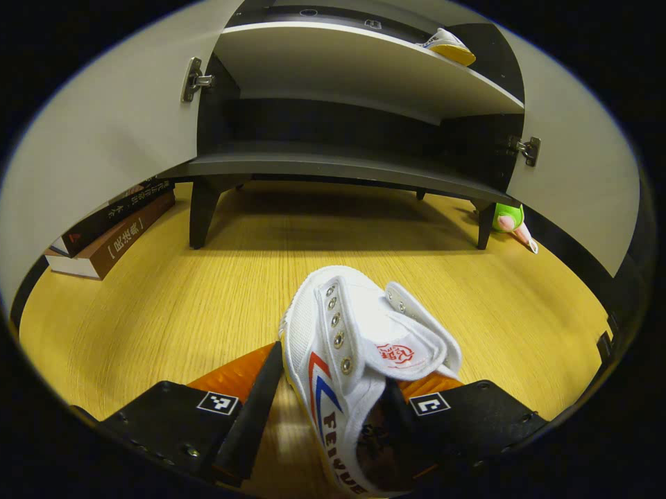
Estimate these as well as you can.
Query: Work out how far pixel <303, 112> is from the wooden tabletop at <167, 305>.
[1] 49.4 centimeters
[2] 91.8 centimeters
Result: 1
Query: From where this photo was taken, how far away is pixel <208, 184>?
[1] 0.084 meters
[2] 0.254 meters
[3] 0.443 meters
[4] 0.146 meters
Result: 2
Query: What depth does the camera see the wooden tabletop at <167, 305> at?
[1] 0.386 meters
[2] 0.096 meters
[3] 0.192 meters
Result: 3
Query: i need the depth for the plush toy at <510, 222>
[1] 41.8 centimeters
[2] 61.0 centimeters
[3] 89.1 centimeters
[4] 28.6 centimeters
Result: 1
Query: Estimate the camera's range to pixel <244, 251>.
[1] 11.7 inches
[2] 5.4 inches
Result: 1
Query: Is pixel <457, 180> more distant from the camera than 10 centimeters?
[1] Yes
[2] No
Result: 1
